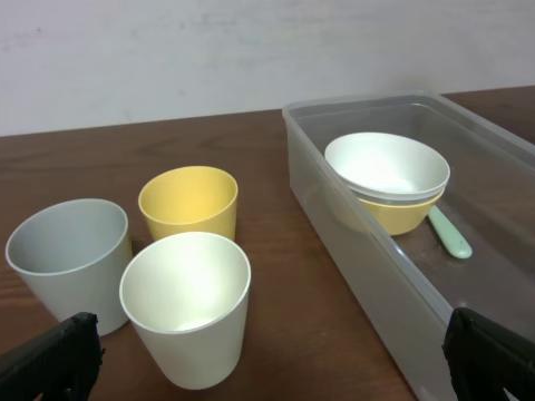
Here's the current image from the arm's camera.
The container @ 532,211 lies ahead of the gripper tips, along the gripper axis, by 20.6 centimetres.
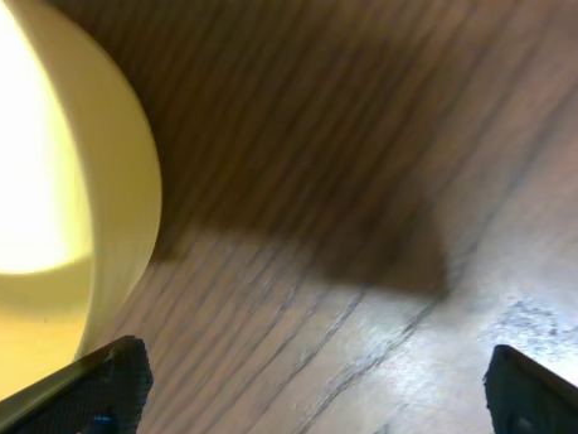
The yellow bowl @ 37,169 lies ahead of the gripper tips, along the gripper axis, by 4.3 centimetres.
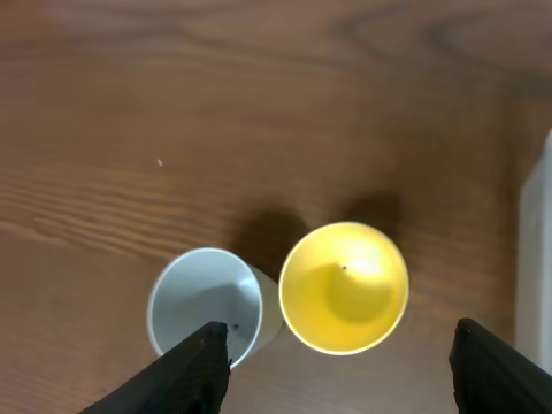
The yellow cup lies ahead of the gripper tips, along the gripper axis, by 17.5 centimetres.
